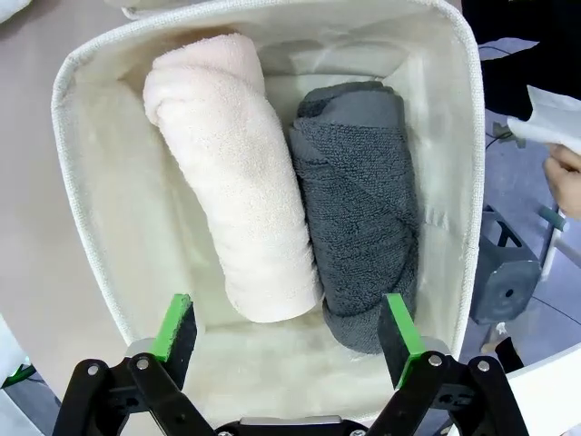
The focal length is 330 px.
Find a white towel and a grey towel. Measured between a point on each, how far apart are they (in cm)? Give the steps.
White towel: pixel (206, 104), depth ≈ 16.4 cm
Grey towel: pixel (351, 159), depth ≈ 19.8 cm
Difference across the image ≈ 8.5 cm
Depth difference = 19.8 − 16.4 = 3.4 cm
Distance = √(difference across the image² + depth difference²) = √(8.5² + 3.4²) = 9.2 cm
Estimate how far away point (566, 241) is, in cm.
130.9
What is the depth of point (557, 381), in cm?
46.9
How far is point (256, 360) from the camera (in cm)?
28.9
